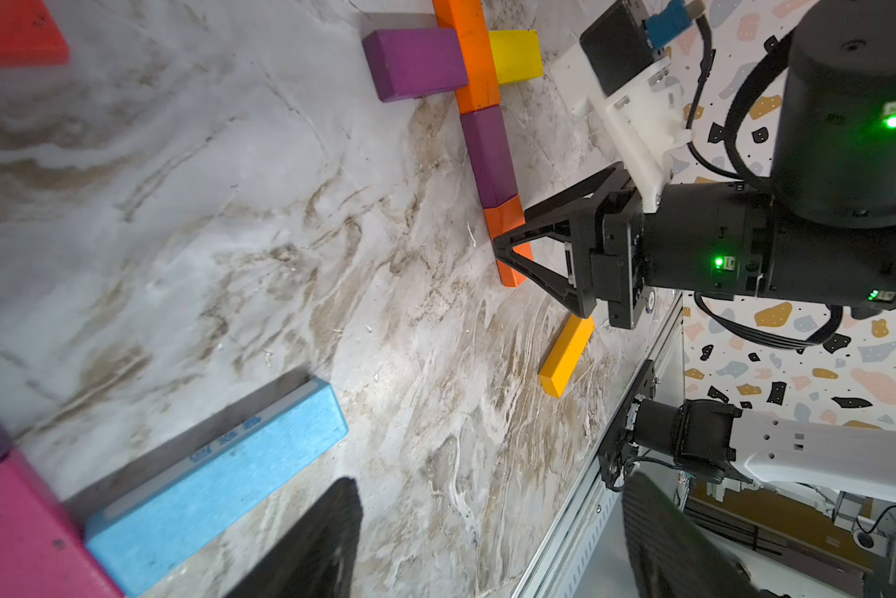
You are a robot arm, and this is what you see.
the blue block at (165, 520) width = 3.1 cm
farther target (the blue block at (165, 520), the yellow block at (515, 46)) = The yellow block
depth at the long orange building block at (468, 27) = 22.4 cm
